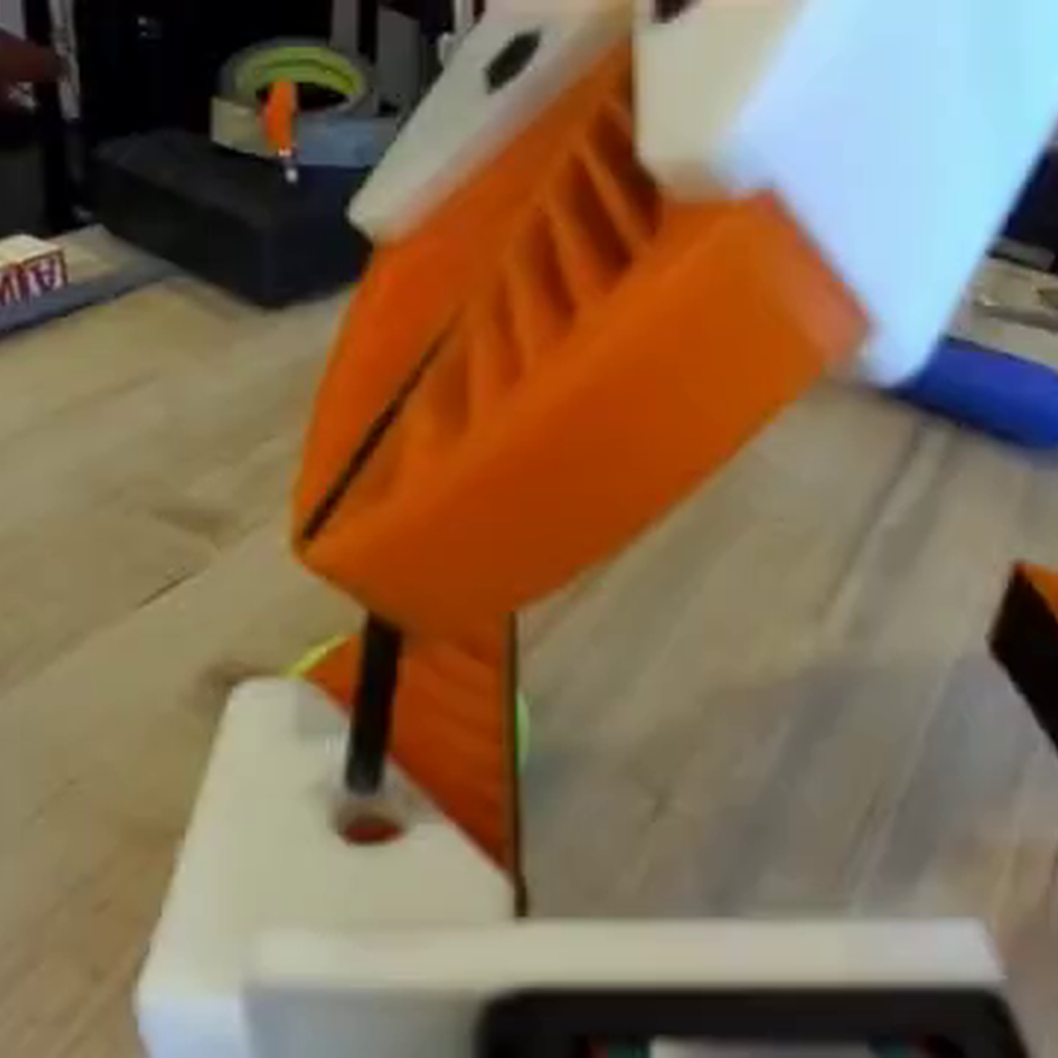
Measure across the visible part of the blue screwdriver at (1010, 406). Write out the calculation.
Actual size ≈ 4.4 cm
Endpoints: (1000, 435), (1028, 361)
Size in pixels = √((1028 - 1000)² + (435 - 361)²) = 79 px
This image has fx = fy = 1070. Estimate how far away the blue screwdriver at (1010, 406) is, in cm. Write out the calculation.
Depth = focal length × actual size / size in pixels = 1070 × 4.4 / 79 = 59.6 cm
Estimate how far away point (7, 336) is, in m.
0.589
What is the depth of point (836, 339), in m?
0.116
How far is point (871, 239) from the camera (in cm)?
11.4
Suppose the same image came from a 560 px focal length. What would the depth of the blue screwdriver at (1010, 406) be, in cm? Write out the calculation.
Depth = focal length × actual size / size in pixels = 560 × 4.4 / 79 = 31.2 cm
